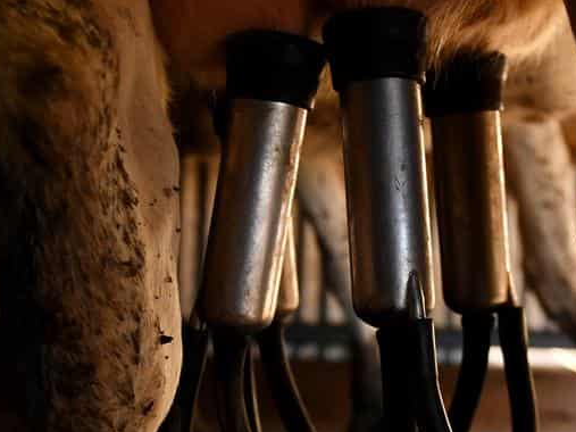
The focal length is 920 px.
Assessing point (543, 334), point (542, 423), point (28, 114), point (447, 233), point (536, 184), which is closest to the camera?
point (28, 114)

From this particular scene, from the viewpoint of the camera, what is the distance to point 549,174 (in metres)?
2.62

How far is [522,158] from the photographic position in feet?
8.61

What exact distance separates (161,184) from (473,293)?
471 millimetres

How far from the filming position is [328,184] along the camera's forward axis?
3.42 metres

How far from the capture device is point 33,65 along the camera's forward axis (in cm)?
113

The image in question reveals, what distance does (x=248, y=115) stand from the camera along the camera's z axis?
1.19m

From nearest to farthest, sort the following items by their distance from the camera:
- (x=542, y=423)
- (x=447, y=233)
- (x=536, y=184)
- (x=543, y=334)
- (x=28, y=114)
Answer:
(x=28, y=114), (x=447, y=233), (x=536, y=184), (x=542, y=423), (x=543, y=334)

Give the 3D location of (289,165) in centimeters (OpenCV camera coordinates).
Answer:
(0, -6, 120)

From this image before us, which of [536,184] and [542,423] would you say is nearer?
[536,184]

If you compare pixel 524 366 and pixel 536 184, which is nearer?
pixel 524 366

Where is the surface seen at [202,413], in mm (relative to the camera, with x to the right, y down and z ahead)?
(-304, 706, 3283)

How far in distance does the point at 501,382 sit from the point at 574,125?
2.11 metres

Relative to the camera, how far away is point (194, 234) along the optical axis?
5.86 metres

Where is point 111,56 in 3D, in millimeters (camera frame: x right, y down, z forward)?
(-212, -192, 1149)

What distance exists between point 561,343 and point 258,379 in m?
2.41

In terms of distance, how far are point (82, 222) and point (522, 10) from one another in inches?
28.4

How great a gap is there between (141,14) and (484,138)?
1.69ft

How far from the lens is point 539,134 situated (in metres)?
2.60

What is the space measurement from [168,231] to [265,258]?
0.14m

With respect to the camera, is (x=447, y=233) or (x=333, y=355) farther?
(x=333, y=355)

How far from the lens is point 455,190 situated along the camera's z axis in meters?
1.35

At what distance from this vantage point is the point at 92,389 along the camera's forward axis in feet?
3.78
